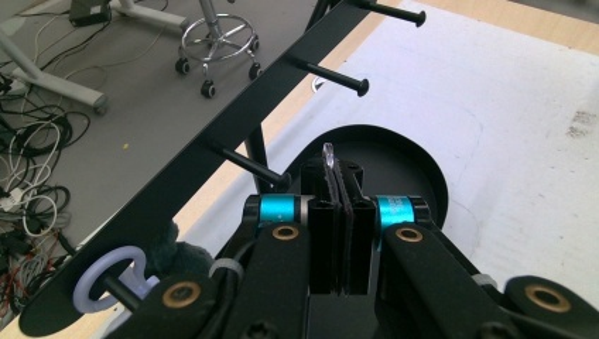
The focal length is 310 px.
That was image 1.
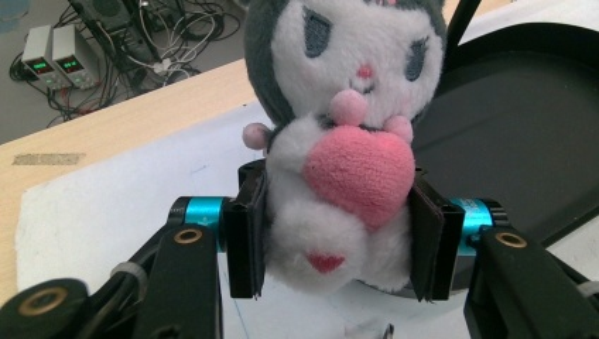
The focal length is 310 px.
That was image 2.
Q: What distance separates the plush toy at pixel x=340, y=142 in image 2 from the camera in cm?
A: 6.0
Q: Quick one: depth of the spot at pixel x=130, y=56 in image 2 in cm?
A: 122.9
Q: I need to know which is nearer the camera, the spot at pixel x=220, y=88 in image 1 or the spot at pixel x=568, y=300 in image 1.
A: spot at pixel x=568, y=300 in image 1
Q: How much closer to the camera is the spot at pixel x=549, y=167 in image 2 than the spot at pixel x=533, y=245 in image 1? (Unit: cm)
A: 6.2
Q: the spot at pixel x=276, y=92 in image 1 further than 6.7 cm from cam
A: yes
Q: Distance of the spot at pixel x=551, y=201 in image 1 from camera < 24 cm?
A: no
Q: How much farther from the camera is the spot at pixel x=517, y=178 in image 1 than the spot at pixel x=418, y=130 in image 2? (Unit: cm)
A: 7.7
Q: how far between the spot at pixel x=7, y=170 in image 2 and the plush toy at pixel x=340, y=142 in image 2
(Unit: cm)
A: 35.1
